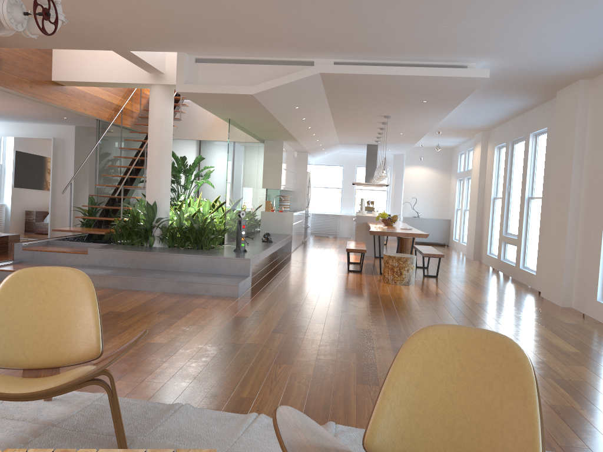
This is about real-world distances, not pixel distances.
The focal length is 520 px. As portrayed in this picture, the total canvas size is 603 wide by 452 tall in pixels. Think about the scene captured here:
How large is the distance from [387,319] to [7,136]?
916cm

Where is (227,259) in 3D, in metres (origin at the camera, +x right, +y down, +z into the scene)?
(-0.91, 0.41, 6.43)

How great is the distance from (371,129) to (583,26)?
5877 millimetres

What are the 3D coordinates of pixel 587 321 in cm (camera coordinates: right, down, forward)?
(305, 101, 557)

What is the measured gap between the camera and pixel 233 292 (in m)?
5.84

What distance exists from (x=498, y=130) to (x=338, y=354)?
760cm

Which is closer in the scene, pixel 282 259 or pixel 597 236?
pixel 597 236

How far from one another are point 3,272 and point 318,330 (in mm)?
3958

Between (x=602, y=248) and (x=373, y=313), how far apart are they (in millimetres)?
2606

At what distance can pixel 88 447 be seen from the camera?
91.7 inches

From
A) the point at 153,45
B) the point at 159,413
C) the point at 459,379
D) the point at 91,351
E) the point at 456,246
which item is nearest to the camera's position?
the point at 459,379

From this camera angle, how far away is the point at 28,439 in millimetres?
2351

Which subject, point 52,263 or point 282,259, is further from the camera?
point 282,259

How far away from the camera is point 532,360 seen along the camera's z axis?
13.2 feet

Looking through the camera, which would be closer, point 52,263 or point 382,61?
point 382,61

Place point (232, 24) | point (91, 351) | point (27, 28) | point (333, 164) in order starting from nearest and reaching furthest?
1. point (91, 351)
2. point (27, 28)
3. point (232, 24)
4. point (333, 164)

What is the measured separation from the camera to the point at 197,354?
3.74 metres

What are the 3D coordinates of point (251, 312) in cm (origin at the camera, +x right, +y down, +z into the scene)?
(-49, 85, 516)

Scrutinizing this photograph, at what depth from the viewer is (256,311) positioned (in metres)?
5.22

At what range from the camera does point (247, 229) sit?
954 cm

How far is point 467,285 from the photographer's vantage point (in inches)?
298

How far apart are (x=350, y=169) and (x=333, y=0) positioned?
1157cm

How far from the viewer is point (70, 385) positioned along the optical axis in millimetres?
2081
